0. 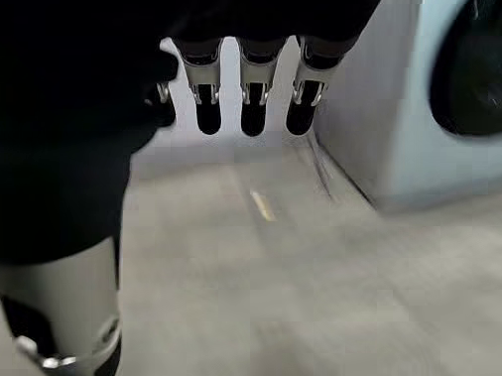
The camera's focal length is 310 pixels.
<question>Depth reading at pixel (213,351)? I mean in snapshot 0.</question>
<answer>About 23.8 inches.</answer>
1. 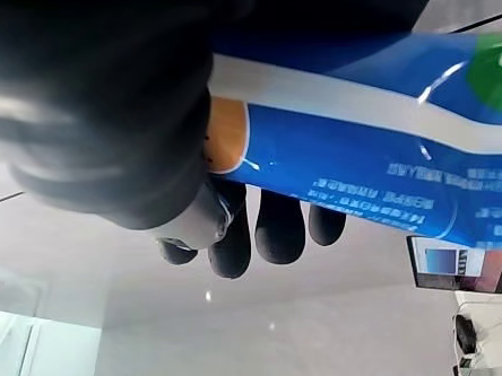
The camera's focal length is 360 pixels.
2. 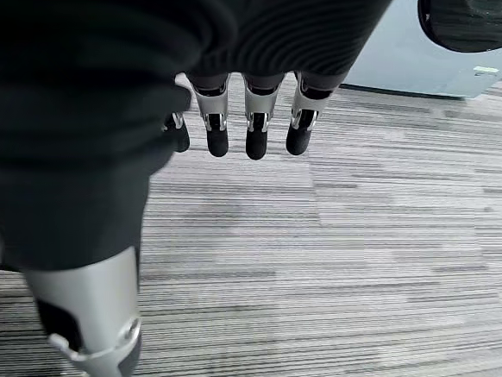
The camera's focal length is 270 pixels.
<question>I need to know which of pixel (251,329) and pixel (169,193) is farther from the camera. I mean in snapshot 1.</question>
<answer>Pixel (251,329).</answer>
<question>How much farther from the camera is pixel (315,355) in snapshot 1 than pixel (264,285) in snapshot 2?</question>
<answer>27.2 inches.</answer>
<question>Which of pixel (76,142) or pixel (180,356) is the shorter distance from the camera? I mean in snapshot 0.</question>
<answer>Pixel (76,142).</answer>
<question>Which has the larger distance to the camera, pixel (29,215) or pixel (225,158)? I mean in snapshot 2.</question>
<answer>Pixel (225,158).</answer>
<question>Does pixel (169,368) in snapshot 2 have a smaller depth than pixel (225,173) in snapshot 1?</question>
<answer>No.</answer>
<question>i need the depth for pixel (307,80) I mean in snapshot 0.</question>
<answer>About 6.5 inches.</answer>
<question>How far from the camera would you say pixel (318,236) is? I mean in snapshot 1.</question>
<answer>About 5.4 inches.</answer>
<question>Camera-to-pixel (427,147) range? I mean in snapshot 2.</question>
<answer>About 32.8 inches.</answer>
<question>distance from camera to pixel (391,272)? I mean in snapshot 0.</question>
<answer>About 28.2 inches.</answer>
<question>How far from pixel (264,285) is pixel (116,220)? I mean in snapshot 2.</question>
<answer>About 21.5 inches.</answer>
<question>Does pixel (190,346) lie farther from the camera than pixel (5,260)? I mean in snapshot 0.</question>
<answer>Yes.</answer>
